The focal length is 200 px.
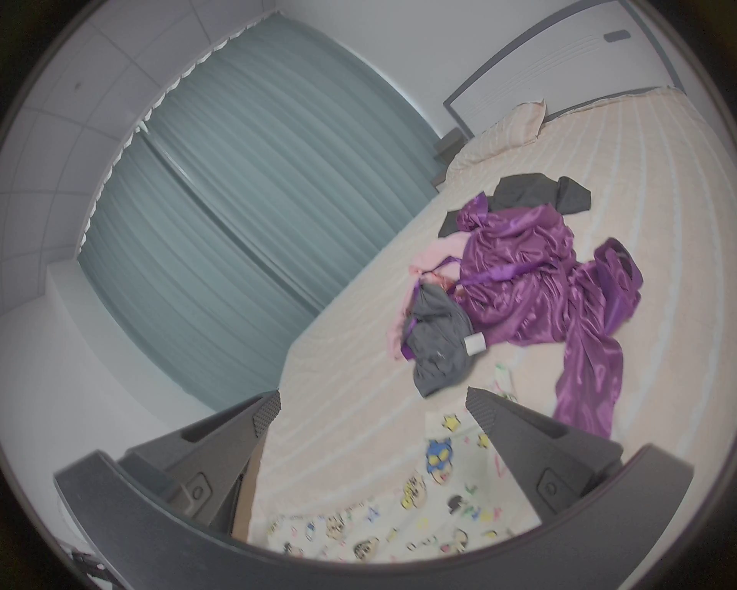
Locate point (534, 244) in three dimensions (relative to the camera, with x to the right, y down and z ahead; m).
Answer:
(0.231, -0.070, 0.221)

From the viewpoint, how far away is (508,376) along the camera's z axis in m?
0.183

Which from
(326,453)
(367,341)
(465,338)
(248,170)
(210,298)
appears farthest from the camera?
(210,298)

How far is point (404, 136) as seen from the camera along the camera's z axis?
1357 millimetres

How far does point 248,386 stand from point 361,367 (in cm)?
172.6

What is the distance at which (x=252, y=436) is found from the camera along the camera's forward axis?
0.063 meters

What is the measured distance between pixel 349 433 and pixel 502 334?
0.321 metres

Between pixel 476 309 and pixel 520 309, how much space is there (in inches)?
2.34

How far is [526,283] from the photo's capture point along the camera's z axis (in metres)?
0.222

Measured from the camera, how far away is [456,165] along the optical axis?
1.071 m

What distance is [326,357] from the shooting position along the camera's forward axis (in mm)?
683

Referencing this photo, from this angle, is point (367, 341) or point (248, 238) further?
point (248, 238)

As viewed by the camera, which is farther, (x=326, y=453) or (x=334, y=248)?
(x=334, y=248)

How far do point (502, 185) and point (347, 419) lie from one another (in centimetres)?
63.7

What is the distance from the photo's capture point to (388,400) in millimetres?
331

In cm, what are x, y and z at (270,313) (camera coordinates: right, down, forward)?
(-78.1, 14.4, 148.7)

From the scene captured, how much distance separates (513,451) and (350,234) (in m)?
1.508

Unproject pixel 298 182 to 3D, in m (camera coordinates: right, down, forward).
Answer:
(-0.506, -0.817, 1.277)

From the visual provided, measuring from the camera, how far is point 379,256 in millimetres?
1117

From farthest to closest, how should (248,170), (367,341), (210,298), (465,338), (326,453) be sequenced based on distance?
(210,298), (248,170), (367,341), (326,453), (465,338)

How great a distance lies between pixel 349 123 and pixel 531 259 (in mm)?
1672

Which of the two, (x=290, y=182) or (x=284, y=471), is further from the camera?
(x=290, y=182)

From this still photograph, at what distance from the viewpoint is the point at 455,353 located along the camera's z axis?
0.256 metres
